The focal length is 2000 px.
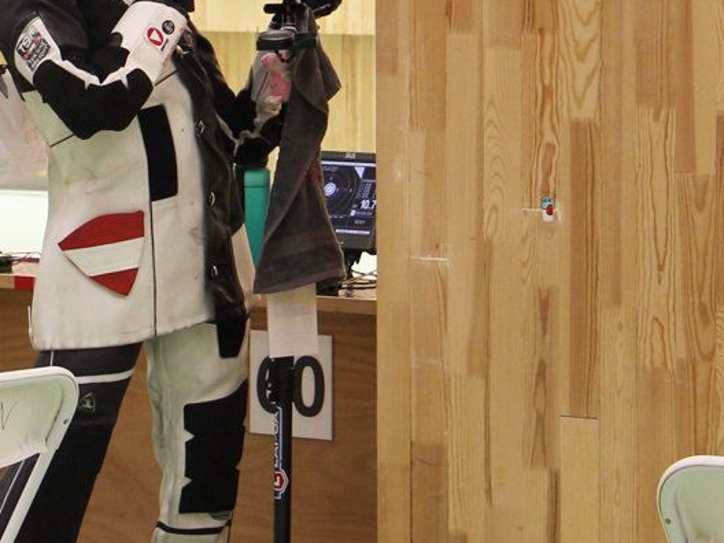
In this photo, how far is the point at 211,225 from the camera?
4.28 m

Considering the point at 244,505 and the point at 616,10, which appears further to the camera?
the point at 244,505

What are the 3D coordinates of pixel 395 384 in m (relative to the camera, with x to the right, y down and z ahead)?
(0.07, 0.22, 3.93)

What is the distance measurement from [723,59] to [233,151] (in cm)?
128

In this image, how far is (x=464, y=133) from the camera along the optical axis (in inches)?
150

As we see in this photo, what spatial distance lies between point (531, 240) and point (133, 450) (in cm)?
147

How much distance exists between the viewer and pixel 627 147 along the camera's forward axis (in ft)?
11.9

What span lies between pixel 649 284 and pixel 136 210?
1.14m

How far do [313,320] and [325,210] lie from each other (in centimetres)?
24

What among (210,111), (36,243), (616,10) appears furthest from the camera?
(36,243)

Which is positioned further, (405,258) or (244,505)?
(244,505)

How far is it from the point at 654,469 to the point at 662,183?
523 millimetres

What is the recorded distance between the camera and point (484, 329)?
150 inches

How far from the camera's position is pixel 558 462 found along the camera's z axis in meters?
3.72

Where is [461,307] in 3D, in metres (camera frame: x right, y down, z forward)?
(0.19, 0.07, 3.83)

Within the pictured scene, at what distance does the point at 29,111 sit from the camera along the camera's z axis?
4.31 metres

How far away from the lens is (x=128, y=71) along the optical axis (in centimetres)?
403

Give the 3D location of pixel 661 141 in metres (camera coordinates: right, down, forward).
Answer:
(0.54, -0.23, 3.58)

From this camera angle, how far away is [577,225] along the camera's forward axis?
3.68m

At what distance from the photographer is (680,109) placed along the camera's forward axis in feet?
11.7

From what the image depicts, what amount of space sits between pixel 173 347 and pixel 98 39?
0.66 m

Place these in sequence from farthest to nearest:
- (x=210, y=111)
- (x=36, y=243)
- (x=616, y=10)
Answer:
1. (x=36, y=243)
2. (x=210, y=111)
3. (x=616, y=10)
